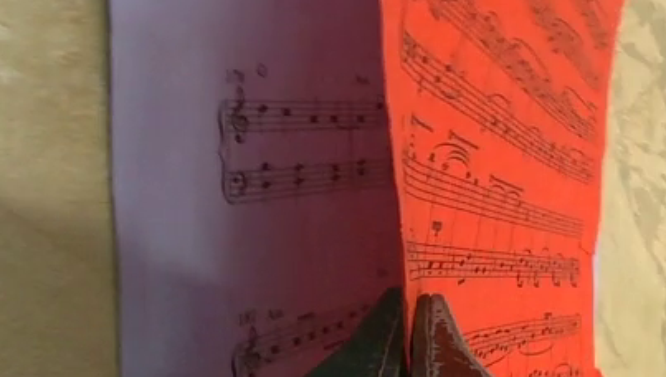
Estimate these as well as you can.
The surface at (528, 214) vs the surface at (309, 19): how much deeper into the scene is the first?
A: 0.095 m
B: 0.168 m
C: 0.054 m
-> C: 0.054 m
